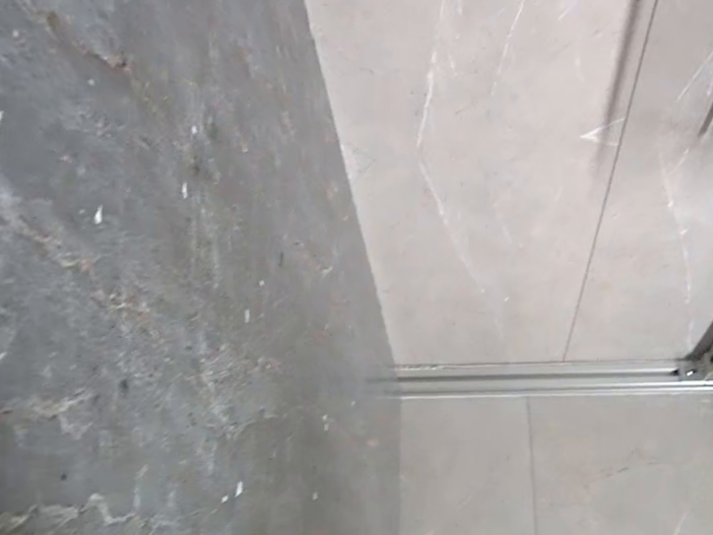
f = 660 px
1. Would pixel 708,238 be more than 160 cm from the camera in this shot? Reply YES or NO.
NO
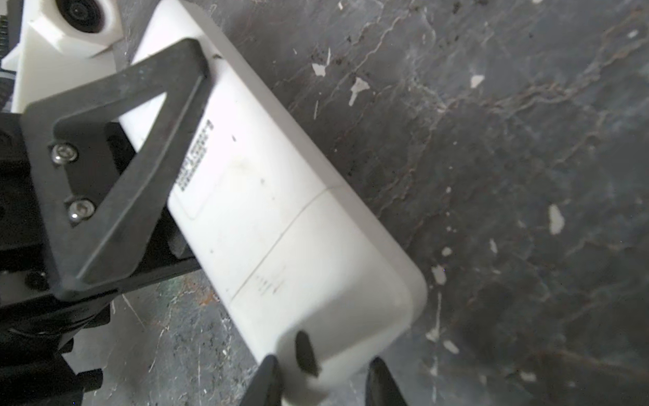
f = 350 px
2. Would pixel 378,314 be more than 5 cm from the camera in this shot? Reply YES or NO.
YES
